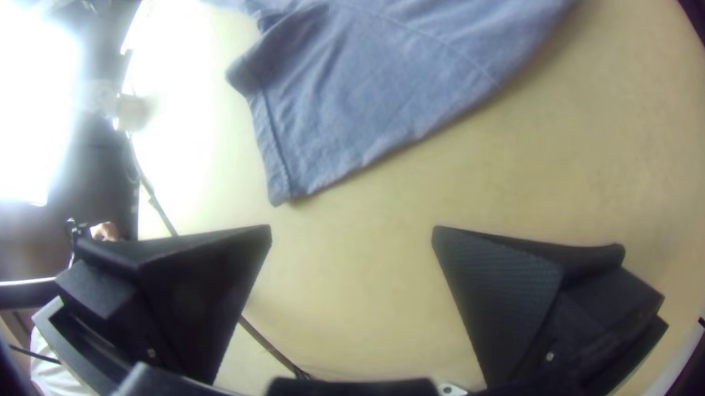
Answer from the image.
The distance between the lens and the point at (365, 131) is 0.179 m.
The segment joining the point at (386, 326) and the sleeve at pixel (331, 107) has a length of 0.178 m.
In the depth comparison of the point at (511, 221) and the point at (354, 255), the closer one is the point at (511, 221).
Seen from the camera, the sleeve at pixel (331, 107) lies at a depth of 0.189 m.
The camera is separated from the point at (433, 36) by 0.150 m.
From the point at (511, 221) to the point at (191, 216) it is 0.344 m.
